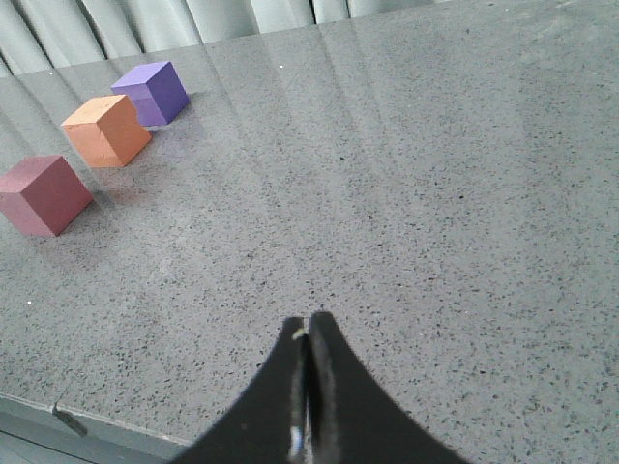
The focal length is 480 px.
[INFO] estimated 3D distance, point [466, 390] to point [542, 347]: 4.7 cm.
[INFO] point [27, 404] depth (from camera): 32.8 cm.
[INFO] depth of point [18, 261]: 47.0 cm.
